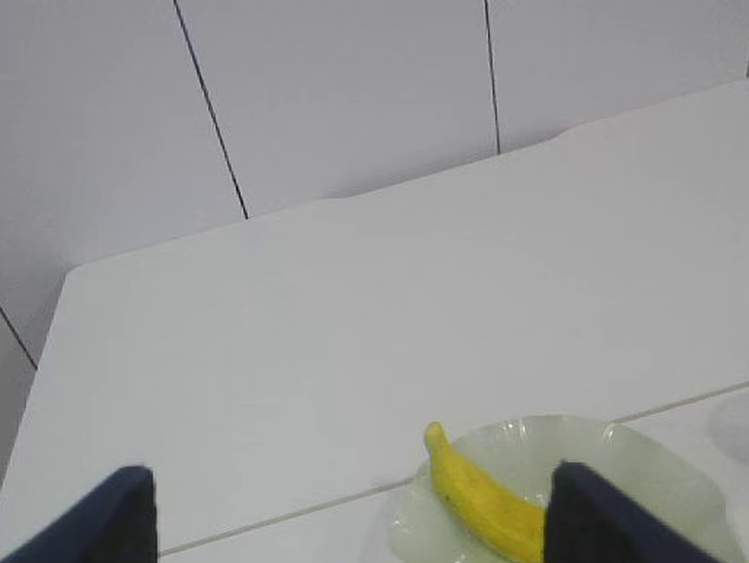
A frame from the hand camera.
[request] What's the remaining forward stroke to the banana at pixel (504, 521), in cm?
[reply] 32.6 cm
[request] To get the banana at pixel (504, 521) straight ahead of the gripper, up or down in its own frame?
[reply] Down
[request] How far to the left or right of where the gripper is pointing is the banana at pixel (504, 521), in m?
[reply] Right: 0.115 m
